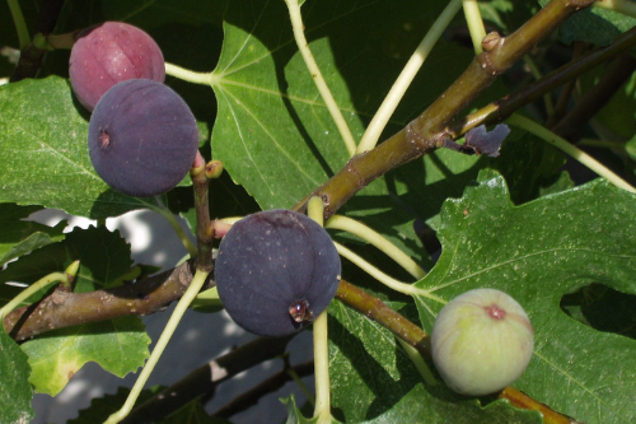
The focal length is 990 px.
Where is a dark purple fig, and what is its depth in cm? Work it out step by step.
Position in the image: (276, 271)
Opposite edges: (242, 326), (311, 219)
Apparent span = √((311 − 242)² + (326 − 219)²) = 127 px
Physical span ≈ 4.1 cm
Depth = focal length × physical span / apparent span = 990 × 4.1 / 127 = 32.0 cm
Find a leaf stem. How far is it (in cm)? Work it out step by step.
Position in the image: (319, 340)
Opposite edges: (314, 197), (324, 422)
Apparent span = √((324 − 314)² + (422 − 197)²) = 225 px
Physical span ≈ 7.9 cm
Depth = focal length × physical span / apparent span = 990 × 7.9 / 225 = 34.8 cm
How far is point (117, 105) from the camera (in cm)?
33.2
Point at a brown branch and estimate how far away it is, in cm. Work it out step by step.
Position in the image: (425, 349)
Opposite edges: (338, 288), (573, 423)
Apparent span = √((573 − 338)² + (423 − 288)²) = 271 px
Physical span ≈ 9.7 cm
Depth = focal length × physical span / apparent span = 990 × 9.7 / 271 = 35.4 cm
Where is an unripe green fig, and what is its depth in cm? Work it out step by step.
Position in the image: (481, 341)
Opposite edges: (457, 392), (505, 293)
Apparent span = √((505 − 457)² + (392 − 293)²) = 110 px
Physical span ≈ 3.5 cm
Depth = focal length × physical span / apparent span = 990 × 3.5 / 110 = 31.5 cm
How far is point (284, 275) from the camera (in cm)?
31.6
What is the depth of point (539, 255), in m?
0.383
